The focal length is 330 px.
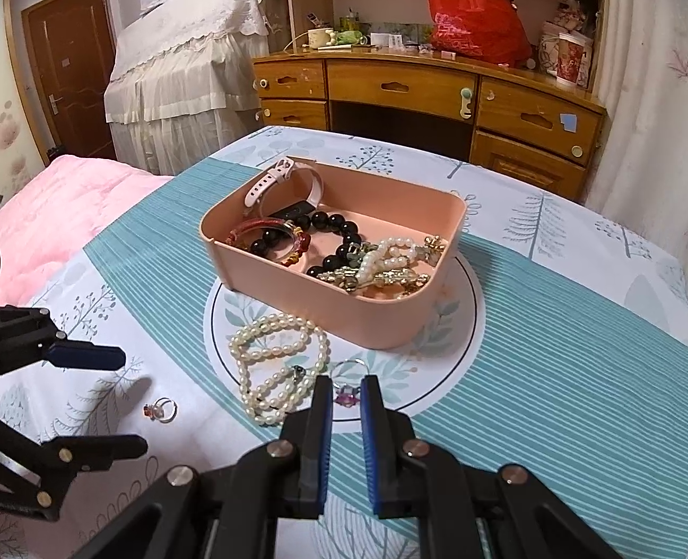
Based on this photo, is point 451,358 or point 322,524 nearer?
point 322,524

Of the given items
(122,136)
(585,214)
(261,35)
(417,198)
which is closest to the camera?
(417,198)

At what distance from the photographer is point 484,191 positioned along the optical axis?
12.92 inches

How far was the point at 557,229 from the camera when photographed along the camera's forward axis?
278 millimetres

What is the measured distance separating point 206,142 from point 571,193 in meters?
1.426

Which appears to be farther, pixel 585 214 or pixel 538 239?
pixel 585 214

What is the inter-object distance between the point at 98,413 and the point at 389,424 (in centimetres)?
21.1

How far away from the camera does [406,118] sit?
0.947 m

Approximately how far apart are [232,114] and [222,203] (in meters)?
1.183

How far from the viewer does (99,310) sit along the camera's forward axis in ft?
0.780

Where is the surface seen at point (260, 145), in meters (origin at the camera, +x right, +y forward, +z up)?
(-0.126, 0.456, 0.207)

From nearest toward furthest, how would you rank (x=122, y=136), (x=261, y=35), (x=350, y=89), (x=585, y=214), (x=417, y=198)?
(x=417, y=198) → (x=585, y=214) → (x=350, y=89) → (x=261, y=35) → (x=122, y=136)

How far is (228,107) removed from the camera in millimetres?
1145

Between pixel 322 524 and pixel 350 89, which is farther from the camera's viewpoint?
pixel 350 89

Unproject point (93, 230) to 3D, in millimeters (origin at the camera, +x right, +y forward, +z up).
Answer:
(-579, 584, 125)

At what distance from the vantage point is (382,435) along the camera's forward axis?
84 millimetres

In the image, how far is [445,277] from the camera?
0.731ft

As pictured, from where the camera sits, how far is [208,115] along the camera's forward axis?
1.175 m

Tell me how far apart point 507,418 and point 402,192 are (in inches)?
7.39

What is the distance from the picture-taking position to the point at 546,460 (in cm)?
13.6

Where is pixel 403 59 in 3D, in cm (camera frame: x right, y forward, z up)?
(16.8, 76.3, 63.3)

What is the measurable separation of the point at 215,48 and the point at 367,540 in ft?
4.914

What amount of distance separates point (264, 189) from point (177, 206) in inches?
6.57
